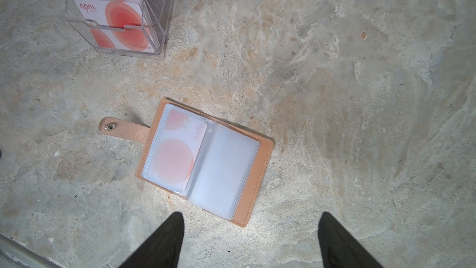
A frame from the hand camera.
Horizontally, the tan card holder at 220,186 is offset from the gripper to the left.
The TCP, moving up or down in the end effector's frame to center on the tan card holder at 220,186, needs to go 8.8 centimetres down.
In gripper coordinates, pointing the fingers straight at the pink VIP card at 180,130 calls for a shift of 9.2 centimetres left and 3.4 centimetres down.
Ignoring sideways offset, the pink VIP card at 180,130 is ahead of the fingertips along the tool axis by 14.4 centimetres.
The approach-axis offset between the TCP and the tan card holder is 10.7 centimetres.
